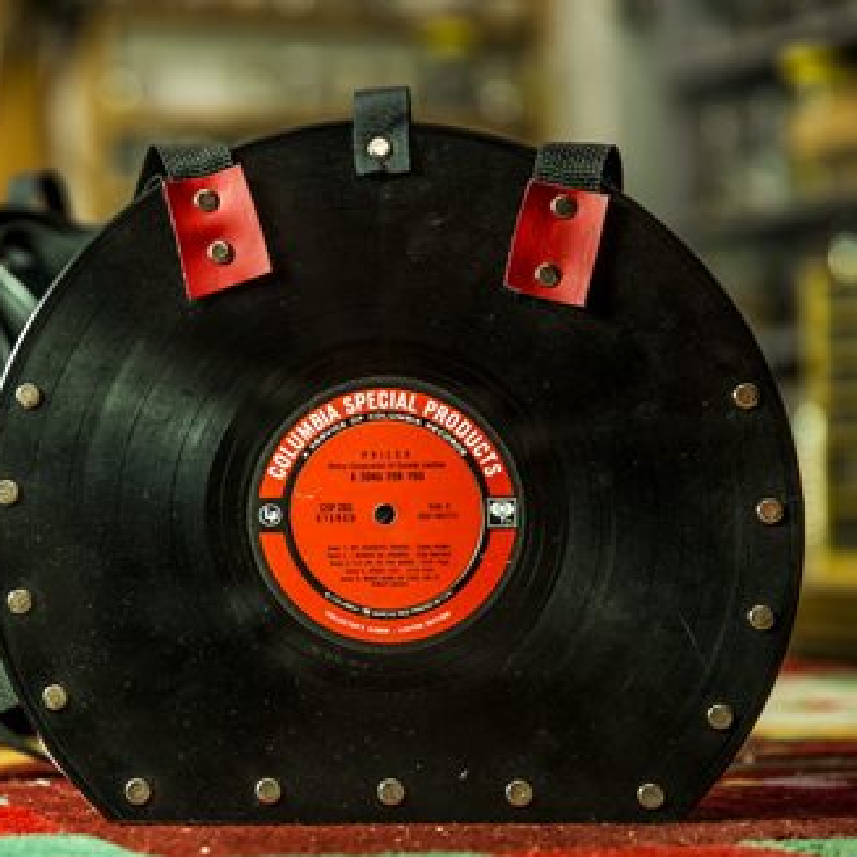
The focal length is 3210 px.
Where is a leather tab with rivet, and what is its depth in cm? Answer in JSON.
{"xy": [562, 224], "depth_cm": 118.1}
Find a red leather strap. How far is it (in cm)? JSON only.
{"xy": [216, 231], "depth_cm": 119.2}
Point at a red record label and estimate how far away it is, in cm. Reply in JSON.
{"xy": [386, 514], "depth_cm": 119.1}
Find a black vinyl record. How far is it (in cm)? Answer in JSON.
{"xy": [444, 433], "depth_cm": 118.7}
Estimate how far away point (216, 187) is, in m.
1.20
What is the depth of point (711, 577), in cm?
118.0
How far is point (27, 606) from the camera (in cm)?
119.7
